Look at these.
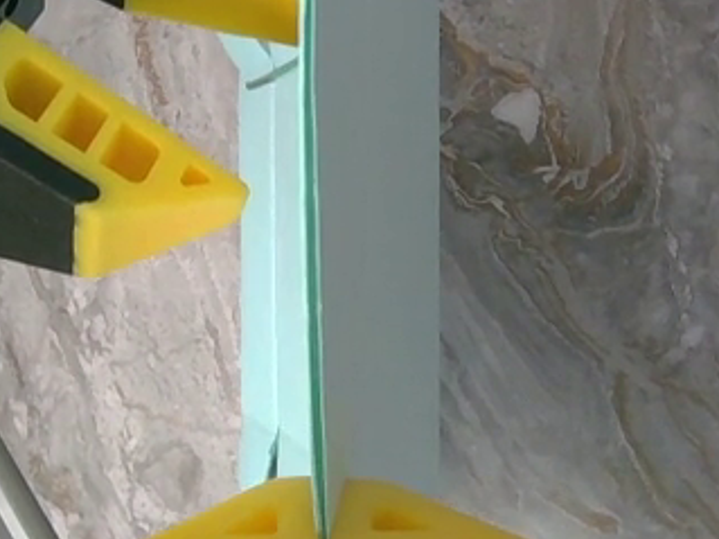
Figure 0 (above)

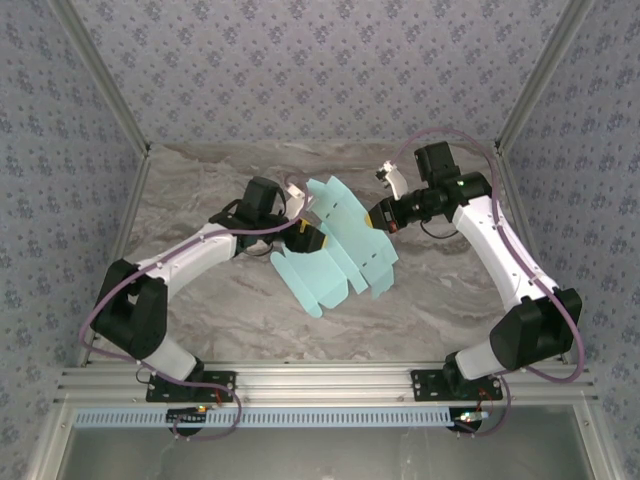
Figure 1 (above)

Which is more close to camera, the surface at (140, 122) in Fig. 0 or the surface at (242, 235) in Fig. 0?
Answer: Should be the surface at (140, 122) in Fig. 0.
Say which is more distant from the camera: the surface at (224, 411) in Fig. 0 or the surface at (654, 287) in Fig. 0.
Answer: The surface at (224, 411) in Fig. 0 is further away.
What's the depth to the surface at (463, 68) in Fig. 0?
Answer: It's 35.9 centimeters away.
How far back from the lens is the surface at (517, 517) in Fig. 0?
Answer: About 32.8 centimeters.
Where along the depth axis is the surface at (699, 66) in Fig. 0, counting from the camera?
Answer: 31.5 centimeters from the camera.
